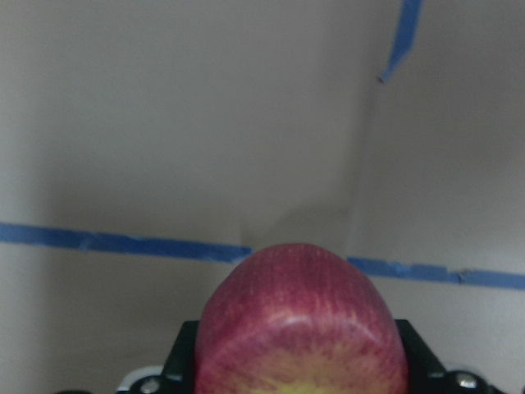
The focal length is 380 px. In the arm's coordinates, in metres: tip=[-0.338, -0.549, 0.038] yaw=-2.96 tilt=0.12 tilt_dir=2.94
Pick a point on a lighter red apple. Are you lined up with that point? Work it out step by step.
Lighter red apple: pixel (296, 323)
Spot straight below the gripper: (294, 334)
Error right in the picture ~ -0.005 m
Error up in the picture ~ 0.021 m
Picture right, in the arm's axes = (cos(yaw), sin(yaw)) = (cos(-2.96), sin(-2.96)) = (-0.984, -0.181)
Picture up, in the arm's axes = (-sin(yaw), cos(yaw)) = (0.181, -0.984)
Move = error right * picture right + error up * picture up = -0.005 * (-0.984, -0.181) + 0.021 * (0.181, -0.984) = (0.009, -0.020) m
Goal = tip + move = (-0.338, -0.549) + (0.009, -0.020) = (-0.329, -0.569) m
Distance to move = sqrt(0.009**2 + (-0.020)**2) = 0.022 m
Lined up (within 0.02 m)? 0.022 >= 0.02, so no
